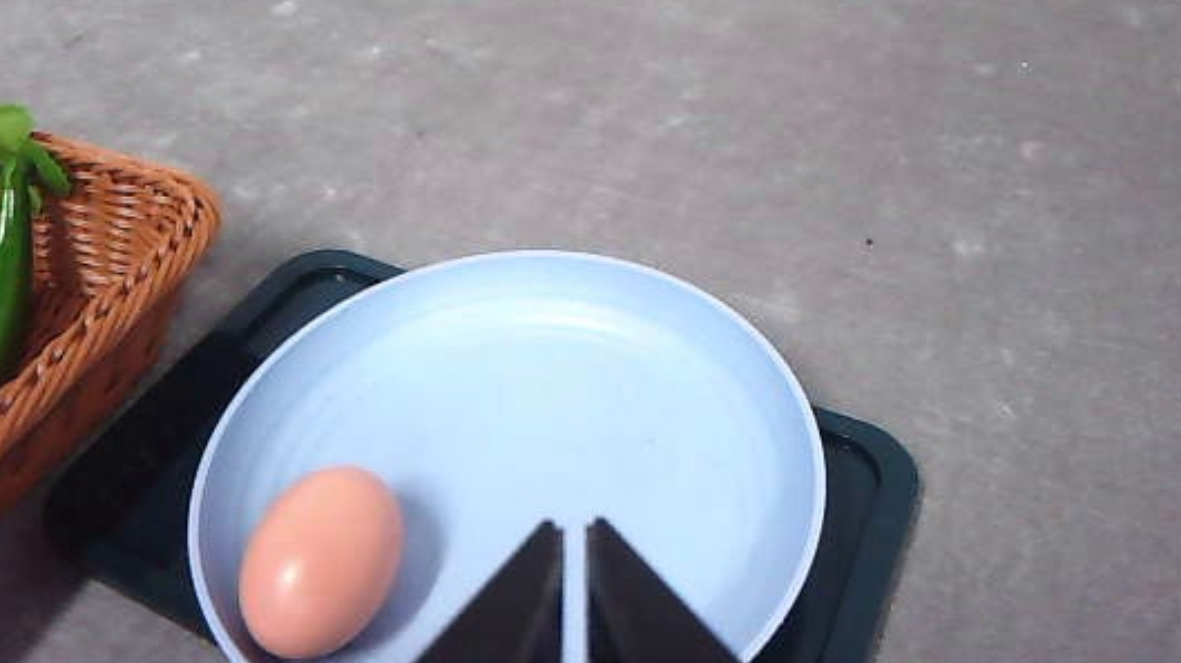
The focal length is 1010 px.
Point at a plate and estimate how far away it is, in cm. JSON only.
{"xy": [519, 389], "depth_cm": 37.2}
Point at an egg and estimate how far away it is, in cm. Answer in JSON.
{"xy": [324, 545], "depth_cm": 28.7}
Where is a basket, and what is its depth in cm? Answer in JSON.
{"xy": [117, 244], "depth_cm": 40.6}
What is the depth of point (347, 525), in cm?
29.3
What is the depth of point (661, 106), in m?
0.525
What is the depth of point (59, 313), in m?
0.416
